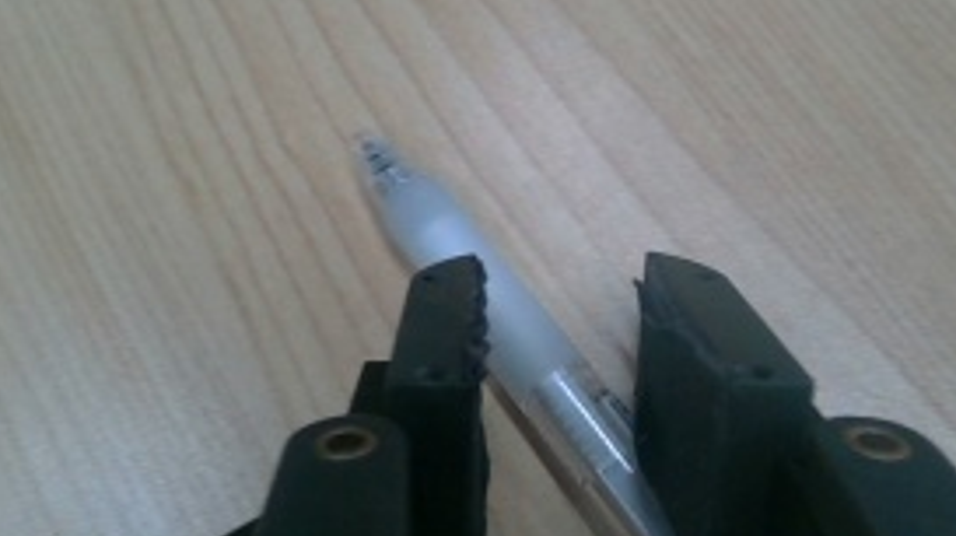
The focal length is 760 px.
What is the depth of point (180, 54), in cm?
14.9
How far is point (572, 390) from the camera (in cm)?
10.9
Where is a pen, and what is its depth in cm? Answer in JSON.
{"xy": [572, 411], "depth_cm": 10.8}
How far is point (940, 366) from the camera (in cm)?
10.6
